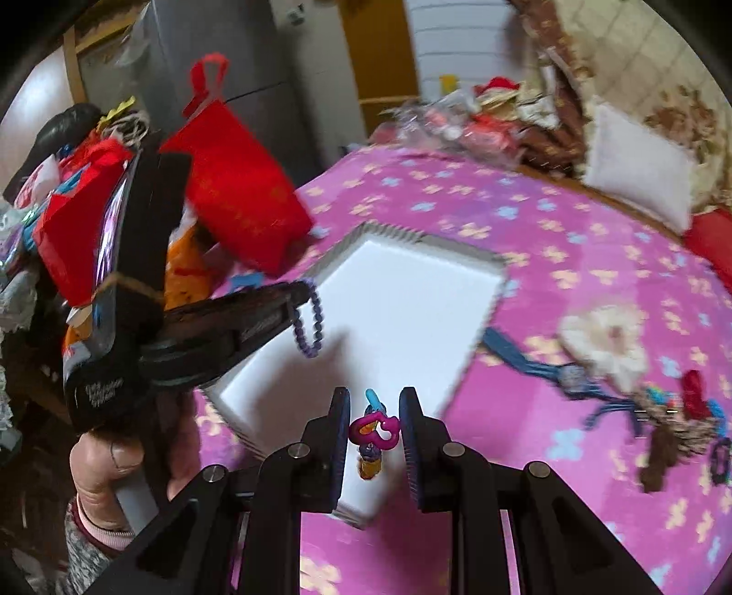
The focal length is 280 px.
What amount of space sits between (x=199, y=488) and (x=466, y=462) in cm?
7.6

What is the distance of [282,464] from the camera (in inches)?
2.79

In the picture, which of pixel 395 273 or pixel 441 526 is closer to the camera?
pixel 441 526

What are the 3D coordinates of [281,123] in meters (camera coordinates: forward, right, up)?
(1.006, -0.401, 0.922)

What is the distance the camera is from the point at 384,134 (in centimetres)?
82.1

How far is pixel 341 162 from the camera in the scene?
66.2 centimetres

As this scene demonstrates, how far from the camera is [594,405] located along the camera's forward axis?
8.26 inches

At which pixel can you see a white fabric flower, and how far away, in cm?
(604,343), 22.1 cm

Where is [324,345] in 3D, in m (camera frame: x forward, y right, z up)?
(0.317, -0.051, -0.024)

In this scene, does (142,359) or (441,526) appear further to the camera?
(441,526)

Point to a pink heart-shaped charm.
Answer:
(375,430)

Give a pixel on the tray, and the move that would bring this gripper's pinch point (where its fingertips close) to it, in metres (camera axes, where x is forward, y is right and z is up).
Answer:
[412, 293], offset (0.215, 0.053, 0.074)

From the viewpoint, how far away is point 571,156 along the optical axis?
54.2cm

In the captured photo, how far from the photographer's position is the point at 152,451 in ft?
0.307

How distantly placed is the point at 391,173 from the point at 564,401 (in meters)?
0.581

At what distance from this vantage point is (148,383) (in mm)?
77

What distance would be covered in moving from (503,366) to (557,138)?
769mm

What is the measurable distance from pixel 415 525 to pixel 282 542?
18.9 cm

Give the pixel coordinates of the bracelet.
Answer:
(310,327)

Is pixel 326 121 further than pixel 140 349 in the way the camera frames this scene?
Yes

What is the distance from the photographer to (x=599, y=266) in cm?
32.4
